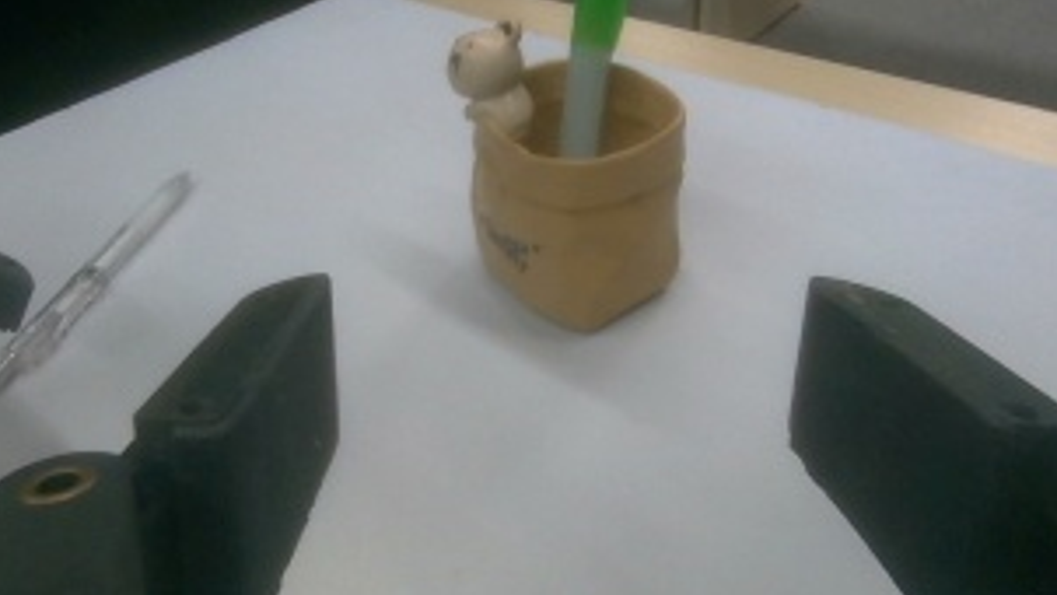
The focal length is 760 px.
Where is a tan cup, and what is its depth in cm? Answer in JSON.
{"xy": [572, 215], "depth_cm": 25.5}
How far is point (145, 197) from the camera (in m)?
0.40
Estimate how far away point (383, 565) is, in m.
0.23
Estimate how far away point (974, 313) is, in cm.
28.1
